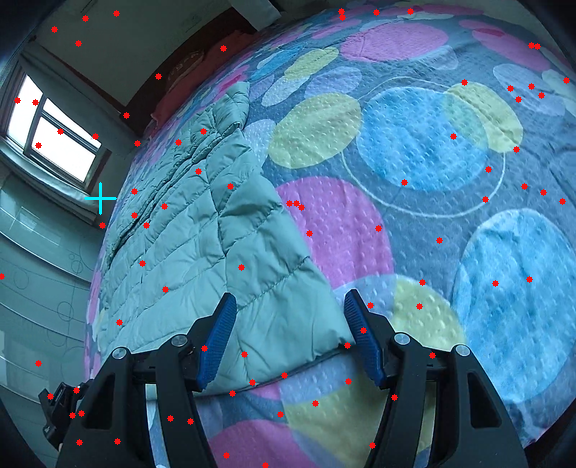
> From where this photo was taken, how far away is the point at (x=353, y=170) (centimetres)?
14.7cm
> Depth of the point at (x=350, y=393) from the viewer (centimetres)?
8.9cm
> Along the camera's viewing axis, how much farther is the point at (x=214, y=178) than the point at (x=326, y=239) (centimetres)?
8.5cm
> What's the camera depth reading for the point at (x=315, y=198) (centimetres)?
15.6cm
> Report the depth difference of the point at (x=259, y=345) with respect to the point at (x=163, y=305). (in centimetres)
-4.6cm
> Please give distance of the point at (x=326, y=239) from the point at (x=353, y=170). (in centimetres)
5.4cm
